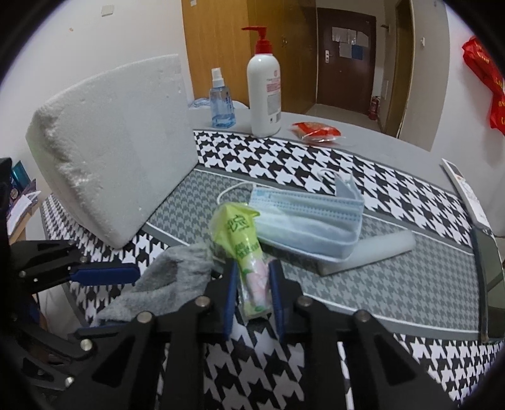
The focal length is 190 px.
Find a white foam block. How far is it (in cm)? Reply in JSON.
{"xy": [120, 177], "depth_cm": 14.4}
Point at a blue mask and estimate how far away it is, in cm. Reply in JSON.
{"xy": [309, 214], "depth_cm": 12.9}
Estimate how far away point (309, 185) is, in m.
0.217
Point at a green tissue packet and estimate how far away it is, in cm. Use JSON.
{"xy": [241, 233], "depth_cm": 11.5}
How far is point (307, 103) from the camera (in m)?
2.654
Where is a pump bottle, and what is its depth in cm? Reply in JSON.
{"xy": [264, 85], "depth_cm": 24.6}
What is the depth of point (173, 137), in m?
0.199
